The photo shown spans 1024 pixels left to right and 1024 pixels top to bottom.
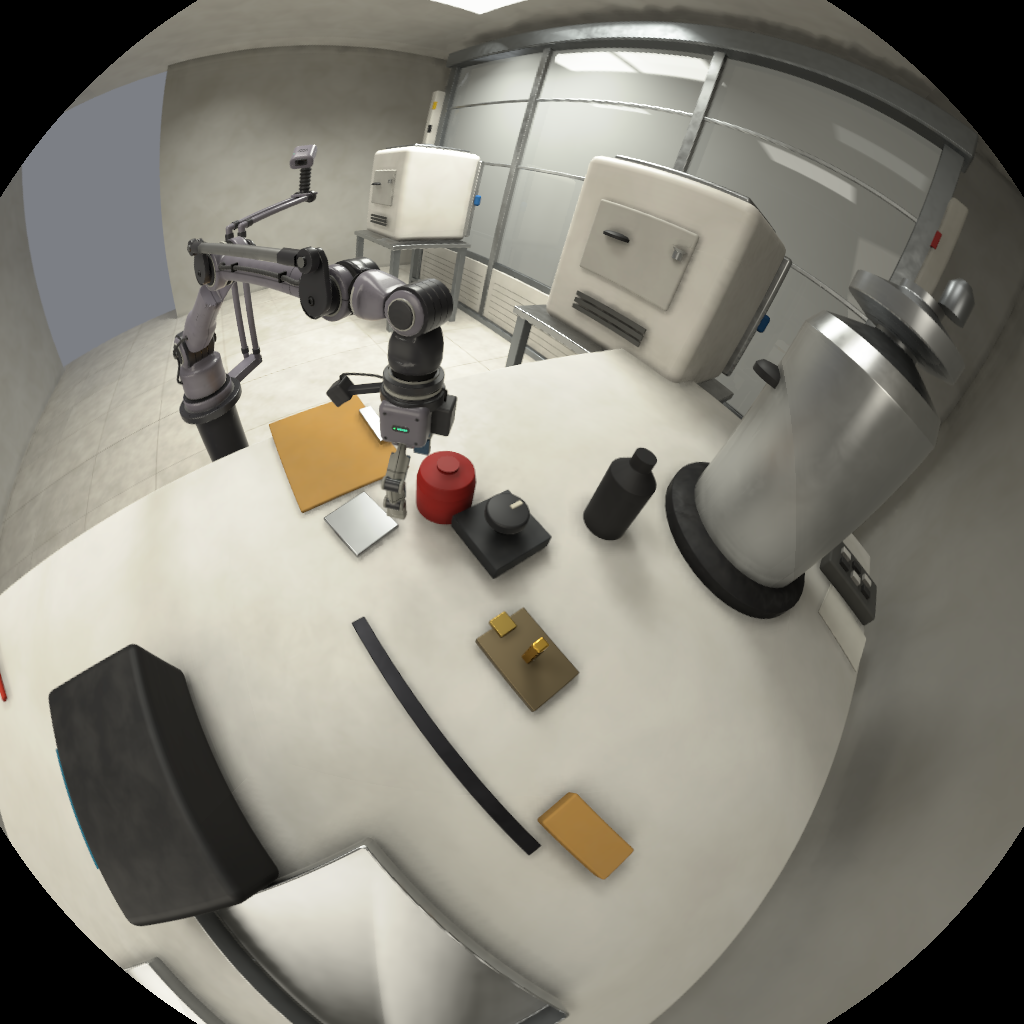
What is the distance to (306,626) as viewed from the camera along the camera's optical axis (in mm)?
441

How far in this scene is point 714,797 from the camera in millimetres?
381

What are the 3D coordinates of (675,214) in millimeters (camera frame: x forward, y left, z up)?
(854, -560, 1018)

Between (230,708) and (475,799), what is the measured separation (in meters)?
0.35

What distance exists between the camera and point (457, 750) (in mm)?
390

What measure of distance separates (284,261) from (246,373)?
2.398 ft

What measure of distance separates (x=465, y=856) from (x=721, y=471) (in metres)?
0.77

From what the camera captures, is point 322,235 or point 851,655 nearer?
point 851,655

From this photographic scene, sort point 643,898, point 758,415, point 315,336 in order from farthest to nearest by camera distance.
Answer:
1. point 315,336
2. point 758,415
3. point 643,898

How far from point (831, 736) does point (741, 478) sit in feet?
2.05

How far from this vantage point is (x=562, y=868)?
0.992 feet

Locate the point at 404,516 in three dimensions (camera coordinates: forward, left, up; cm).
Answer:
(41.9, 12.8, -0.5)

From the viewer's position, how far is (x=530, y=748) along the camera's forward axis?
40.9 cm

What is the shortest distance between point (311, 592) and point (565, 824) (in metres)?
0.47

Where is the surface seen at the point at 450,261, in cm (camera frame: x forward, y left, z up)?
(309.7, 63.7, 259.6)

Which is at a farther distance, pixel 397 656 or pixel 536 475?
pixel 536 475

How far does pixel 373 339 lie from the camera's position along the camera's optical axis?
2.58 metres

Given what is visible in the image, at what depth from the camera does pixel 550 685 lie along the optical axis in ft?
1.50

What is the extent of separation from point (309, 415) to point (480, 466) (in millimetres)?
401

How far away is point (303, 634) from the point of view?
433 mm

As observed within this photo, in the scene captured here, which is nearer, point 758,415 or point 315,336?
point 758,415

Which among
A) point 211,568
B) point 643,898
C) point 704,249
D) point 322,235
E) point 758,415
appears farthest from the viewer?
point 322,235

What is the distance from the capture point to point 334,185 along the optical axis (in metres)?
2.65
